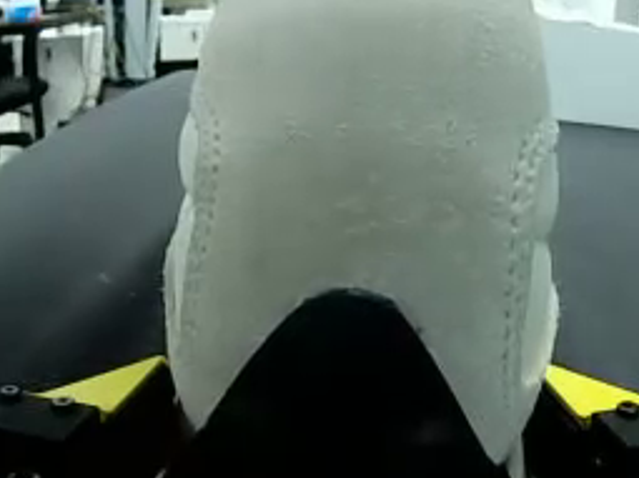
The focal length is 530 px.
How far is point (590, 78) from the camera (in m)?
0.465
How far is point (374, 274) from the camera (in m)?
0.076
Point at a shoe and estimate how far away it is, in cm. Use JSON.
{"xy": [359, 146], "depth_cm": 7.8}
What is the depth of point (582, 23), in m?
0.447
